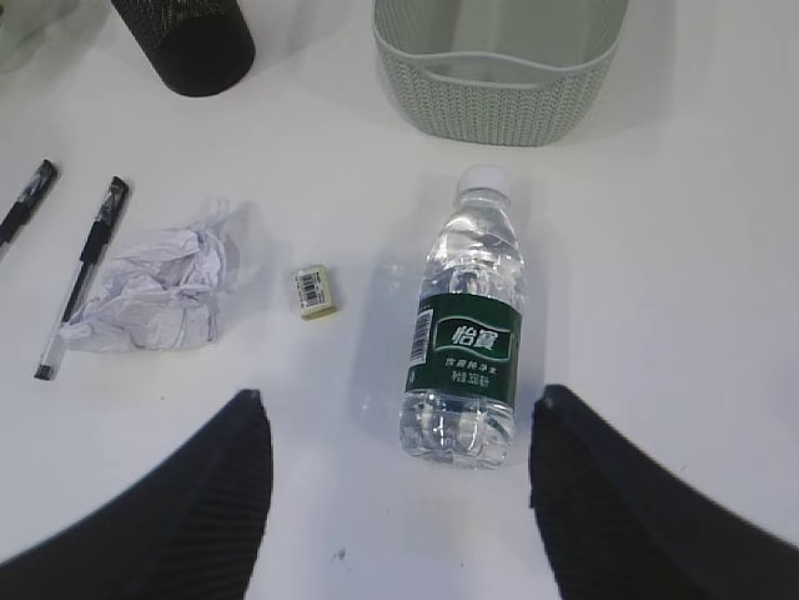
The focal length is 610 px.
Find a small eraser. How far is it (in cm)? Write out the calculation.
Pixel: (312, 281)
Edge pixels: (308, 266), (320, 316)
Span in the image = √((320 - 308)² + (316 - 266)²) = 51 px
Physical span ≈ 3.4 cm
Distance from the camera = focal length · physical span / span in the image = 610 · 3.4 / 51 = 40.7 cm
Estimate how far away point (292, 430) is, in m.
0.368
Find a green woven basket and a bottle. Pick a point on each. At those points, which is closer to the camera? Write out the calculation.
Green woven basket: pixel (483, 71), depth ≈ 35.4 cm
Bottle: pixel (456, 419), depth ≈ 30.6 cm
Depths: 30.6 < 35.4
Answer: bottle
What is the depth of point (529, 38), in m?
0.465
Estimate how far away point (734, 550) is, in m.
0.067
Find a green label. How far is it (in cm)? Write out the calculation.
Pixel: (465, 353)
Edge pixels: (413, 338), (517, 354)
Span in the image = √((517 - 413)² + (354 - 338)²) = 105 px
Physical span ≈ 5.6 cm
Distance from the camera = focal length · physical span / span in the image = 610 · 5.6 / 105 = 32.5 cm
